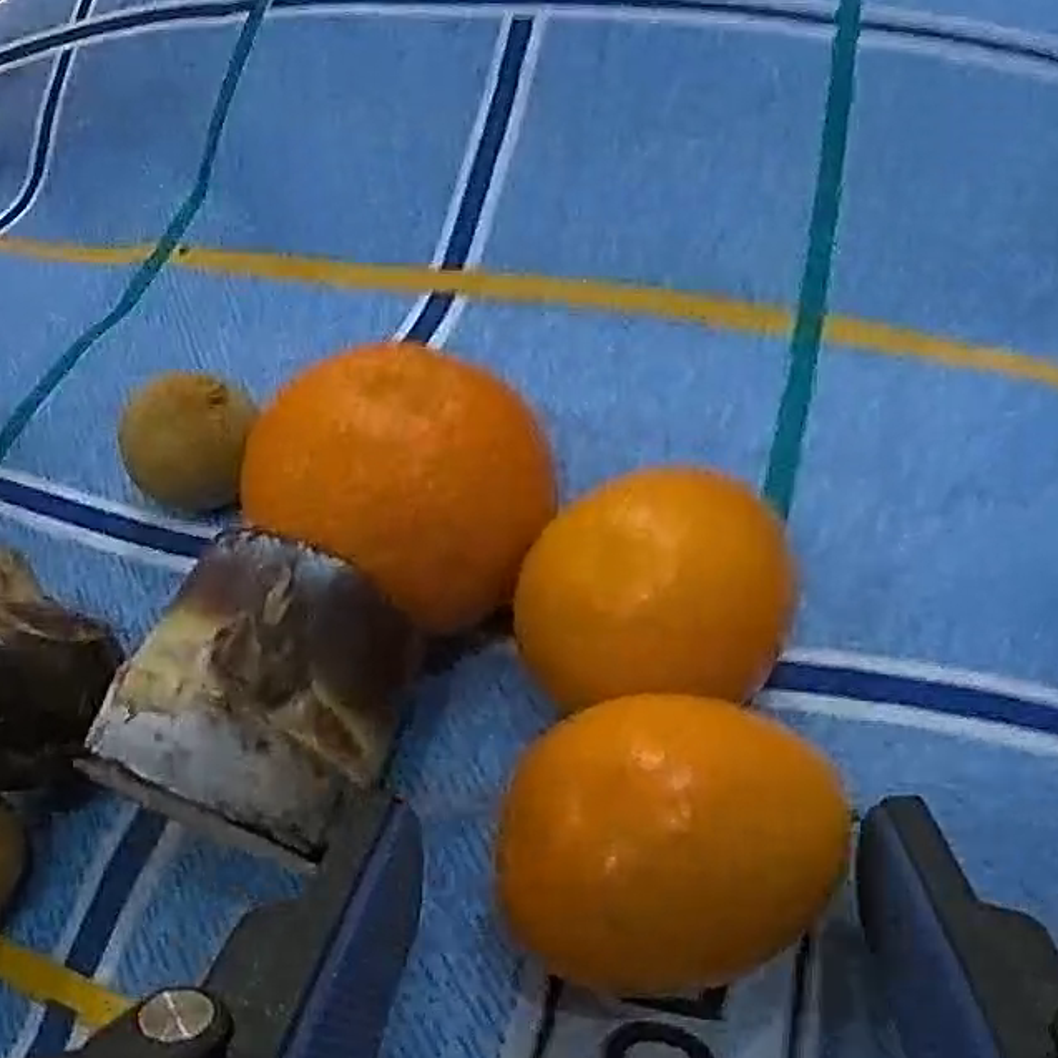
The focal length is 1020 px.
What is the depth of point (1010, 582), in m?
0.160
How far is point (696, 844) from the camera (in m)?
0.103
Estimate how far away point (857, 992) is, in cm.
11.7
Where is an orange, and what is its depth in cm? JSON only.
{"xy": [671, 839], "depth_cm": 10.3}
